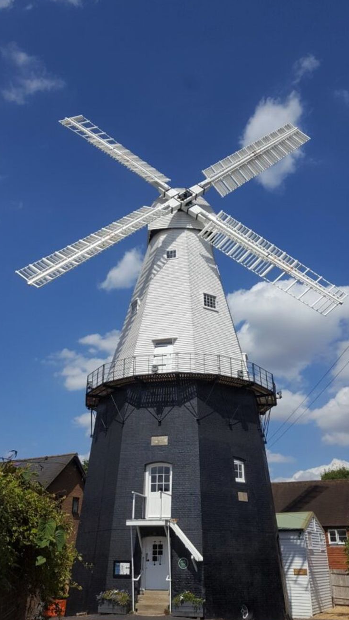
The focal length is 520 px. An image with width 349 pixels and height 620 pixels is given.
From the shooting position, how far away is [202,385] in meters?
20.7

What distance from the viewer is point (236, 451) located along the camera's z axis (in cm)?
2060

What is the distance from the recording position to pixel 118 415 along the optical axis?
70.0ft

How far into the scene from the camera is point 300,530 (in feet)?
75.4

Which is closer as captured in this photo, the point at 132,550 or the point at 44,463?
the point at 132,550

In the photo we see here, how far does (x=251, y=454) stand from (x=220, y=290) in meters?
7.59

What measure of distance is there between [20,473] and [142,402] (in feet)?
45.7

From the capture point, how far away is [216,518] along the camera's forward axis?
18632 millimetres

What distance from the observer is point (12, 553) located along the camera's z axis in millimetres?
6041

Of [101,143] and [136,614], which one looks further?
[101,143]

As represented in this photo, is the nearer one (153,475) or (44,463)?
(153,475)

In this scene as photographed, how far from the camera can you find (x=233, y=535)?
18887mm

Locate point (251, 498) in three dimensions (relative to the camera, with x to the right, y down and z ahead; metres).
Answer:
(3.00, 7.32, 20.22)

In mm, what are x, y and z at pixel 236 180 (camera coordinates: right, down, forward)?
(3302, -6945, 28094)

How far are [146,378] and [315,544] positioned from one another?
1207 centimetres

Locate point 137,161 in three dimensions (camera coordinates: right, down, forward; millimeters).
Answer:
(-1965, -7904, 28003)

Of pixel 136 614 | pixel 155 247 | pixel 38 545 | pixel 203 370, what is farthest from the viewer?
pixel 155 247

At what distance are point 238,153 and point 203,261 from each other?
744cm

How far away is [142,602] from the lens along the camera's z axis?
705 inches

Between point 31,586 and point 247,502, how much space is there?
1431 cm

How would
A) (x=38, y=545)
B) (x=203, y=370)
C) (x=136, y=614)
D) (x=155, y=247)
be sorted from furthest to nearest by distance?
(x=155, y=247), (x=203, y=370), (x=136, y=614), (x=38, y=545)

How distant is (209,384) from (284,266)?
673 centimetres

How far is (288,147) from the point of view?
29.4m
